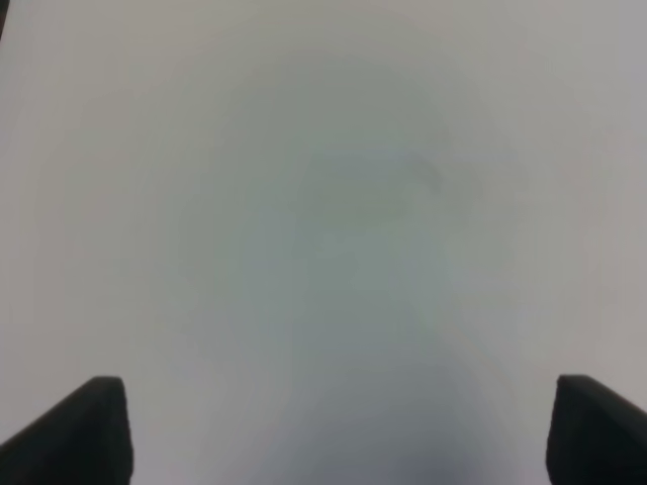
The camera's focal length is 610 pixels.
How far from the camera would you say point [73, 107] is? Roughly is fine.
0.46 meters.
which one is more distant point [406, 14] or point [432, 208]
Point [406, 14].
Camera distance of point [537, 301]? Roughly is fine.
0.36 meters.
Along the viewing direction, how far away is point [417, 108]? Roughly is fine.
0.42 meters.
